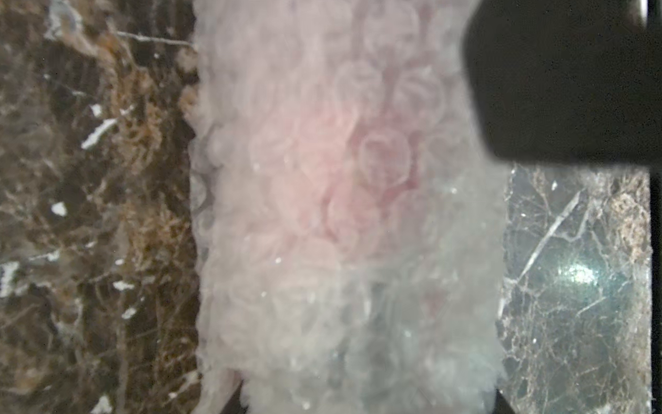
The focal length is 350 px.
Quick one: depth of the spot at pixel (x=56, y=250)?
Answer: roughly 4.0 in
Quick one: depth of the spot at pixel (x=17, y=236)?
Answer: roughly 3.9 in
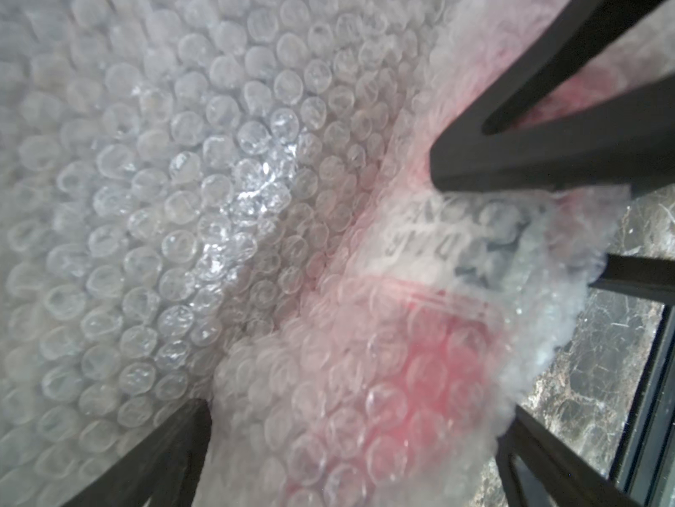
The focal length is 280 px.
Quick one: depth of the bubble wrap at (x=193, y=210)?
Answer: roughly 3.7 in
Quick one: depth of the spot at pixel (x=177, y=481)?
Answer: roughly 3.3 in
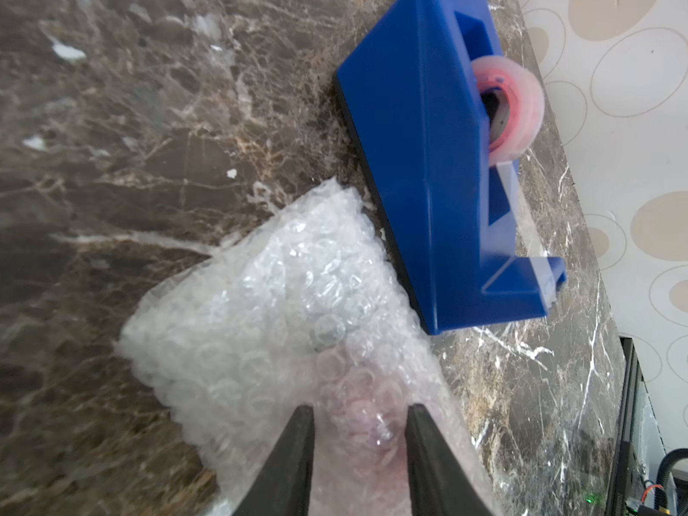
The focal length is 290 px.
Quick one: depth of the pink-cored tape roll at (x=511, y=112)?
Answer: roughly 4.8 in
Quick one: depth of the spot at pixel (x=103, y=172)?
Answer: roughly 3.8 in
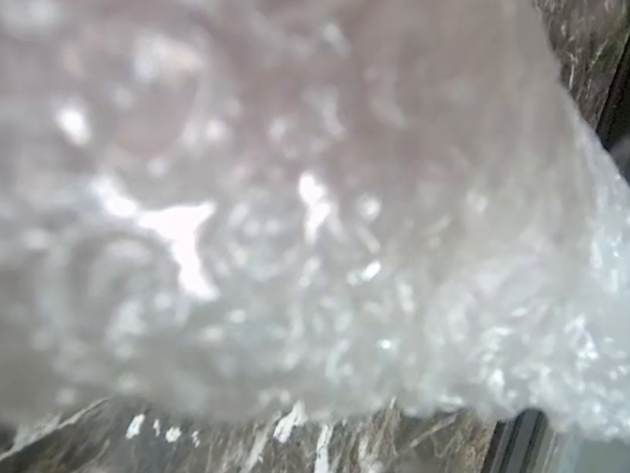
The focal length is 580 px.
Quick one: depth of the spot at pixel (x=379, y=456)?
Answer: roughly 7.4 in
Quick one: depth of the spot at pixel (x=213, y=463)?
Answer: roughly 5.1 in
